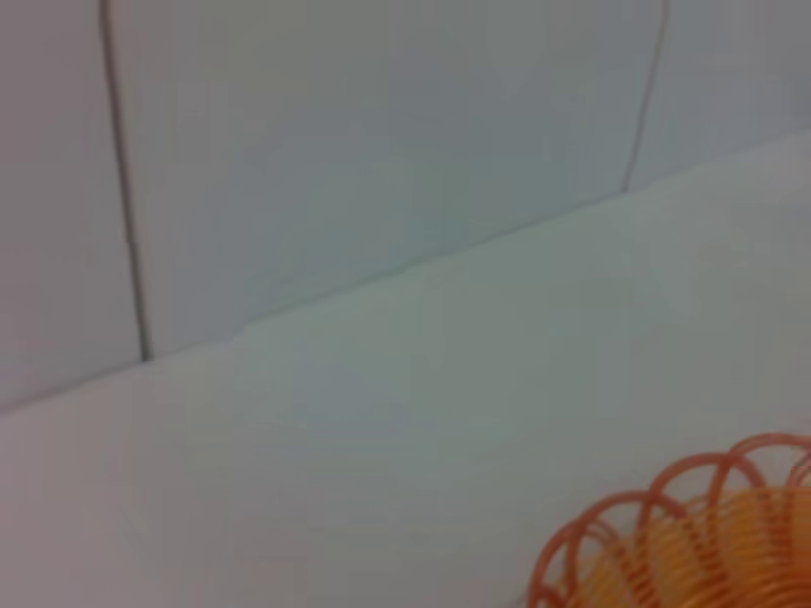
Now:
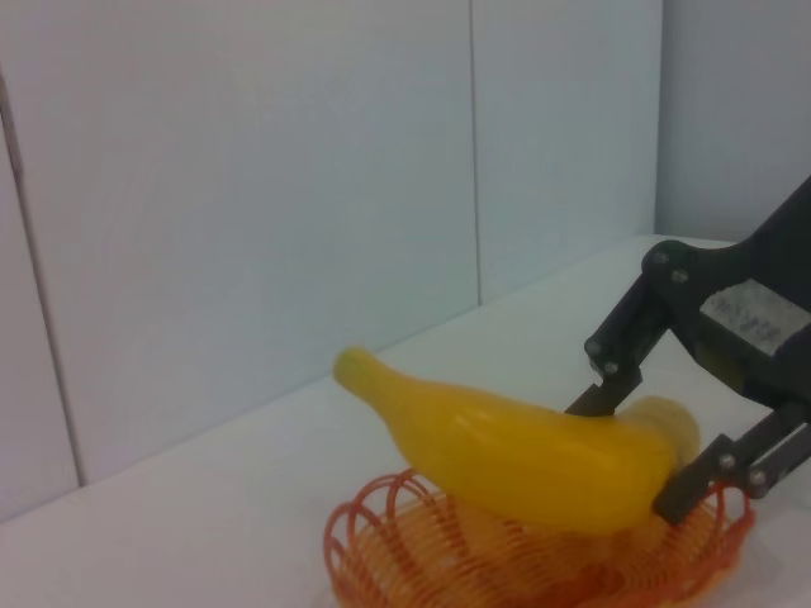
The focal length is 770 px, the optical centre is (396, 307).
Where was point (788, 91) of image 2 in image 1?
out of view
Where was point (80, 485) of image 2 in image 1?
[143, 359]
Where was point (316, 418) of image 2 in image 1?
[428, 315]
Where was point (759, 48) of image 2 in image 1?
out of view
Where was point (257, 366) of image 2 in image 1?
[364, 240]
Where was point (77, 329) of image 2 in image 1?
[156, 170]
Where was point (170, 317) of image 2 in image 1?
[270, 167]
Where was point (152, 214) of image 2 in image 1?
[263, 26]
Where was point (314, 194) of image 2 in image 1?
[466, 26]
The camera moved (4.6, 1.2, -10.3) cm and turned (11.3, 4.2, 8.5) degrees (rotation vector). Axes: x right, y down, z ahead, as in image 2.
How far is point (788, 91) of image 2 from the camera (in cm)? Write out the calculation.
Match in image 1: out of view, so can't triangulate
Estimated depth ≈ 81.0 cm
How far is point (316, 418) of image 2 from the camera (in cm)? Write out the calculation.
Match in image 1: (428, 315)
Lens distortion: small
Corrected for the turn = (428, 315) rotated by (-11.3, -4.2, -8.5) degrees = (384, 468)
Shift in x = 384 − 316 = 68 px
Pixels from centre = 384 − 396 = -12 px
Depth = (focal length × move right − pixels from centre × move ahead) / shift = (770 × 4.6 − (-12) × (-10.3)) / 68 = (3542 − 123.6) / 68 = 3418.4 / 68 = 50.3 cm
